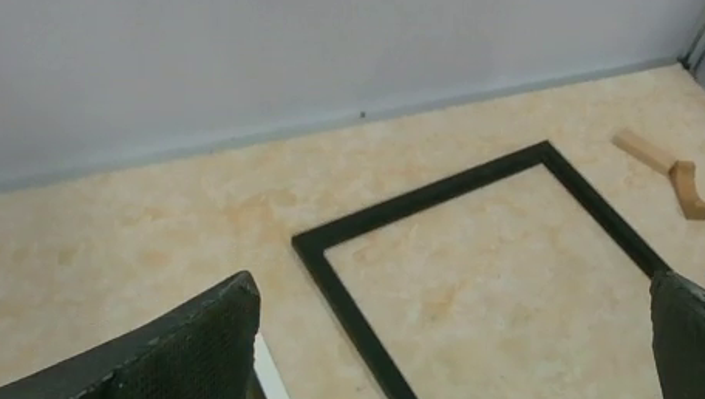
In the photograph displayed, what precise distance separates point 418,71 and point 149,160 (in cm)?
31.6

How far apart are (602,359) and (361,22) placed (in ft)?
1.391

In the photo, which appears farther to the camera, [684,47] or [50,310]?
[684,47]

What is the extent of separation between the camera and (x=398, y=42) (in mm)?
758

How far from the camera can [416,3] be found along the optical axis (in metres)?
0.727

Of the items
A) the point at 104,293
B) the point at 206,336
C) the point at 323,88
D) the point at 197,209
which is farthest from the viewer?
the point at 323,88

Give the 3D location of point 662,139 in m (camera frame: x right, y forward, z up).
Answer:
(0.410, 0.834, 0.079)

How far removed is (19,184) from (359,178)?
32.9 cm

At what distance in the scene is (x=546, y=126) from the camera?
827 millimetres

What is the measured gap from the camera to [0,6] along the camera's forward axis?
58.3 centimetres

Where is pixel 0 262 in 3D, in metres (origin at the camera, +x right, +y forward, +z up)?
(-0.304, 0.635, -0.055)

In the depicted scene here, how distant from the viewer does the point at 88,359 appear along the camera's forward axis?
103 millimetres

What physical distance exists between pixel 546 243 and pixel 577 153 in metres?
0.160

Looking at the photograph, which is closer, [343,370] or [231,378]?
[231,378]

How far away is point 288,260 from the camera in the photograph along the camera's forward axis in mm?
659

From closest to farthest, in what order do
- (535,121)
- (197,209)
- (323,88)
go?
1. (197,209)
2. (323,88)
3. (535,121)

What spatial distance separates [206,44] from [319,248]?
22.5 centimetres

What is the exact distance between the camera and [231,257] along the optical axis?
0.656m

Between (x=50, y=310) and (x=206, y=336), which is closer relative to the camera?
(x=206, y=336)

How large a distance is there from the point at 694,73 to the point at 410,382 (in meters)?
0.735

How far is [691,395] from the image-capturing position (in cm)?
11.5

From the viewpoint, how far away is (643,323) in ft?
2.097

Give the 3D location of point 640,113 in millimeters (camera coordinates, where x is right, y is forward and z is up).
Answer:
(394, 866, 118)
